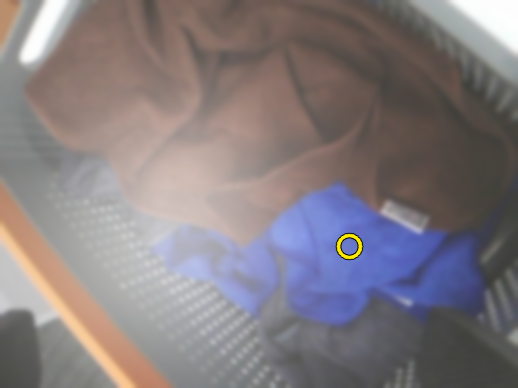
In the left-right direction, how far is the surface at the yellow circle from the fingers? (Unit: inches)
right: 3.5 inches
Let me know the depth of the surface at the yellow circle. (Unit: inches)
13.8 inches
